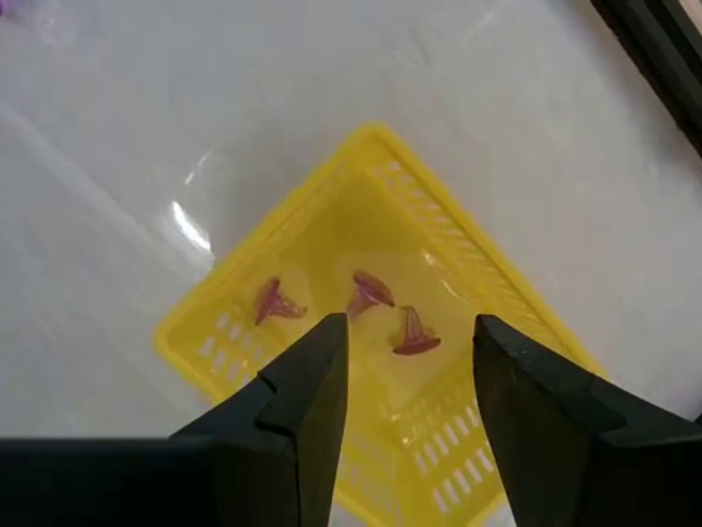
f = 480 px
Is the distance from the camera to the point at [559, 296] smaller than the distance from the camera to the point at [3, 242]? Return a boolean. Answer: false
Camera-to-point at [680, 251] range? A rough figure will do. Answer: The point at [680, 251] sits about 247 millimeters away.
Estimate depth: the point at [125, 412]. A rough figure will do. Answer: Close to 235 millimeters.
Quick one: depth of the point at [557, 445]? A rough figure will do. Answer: The point at [557, 445] sits about 69 millimeters away.
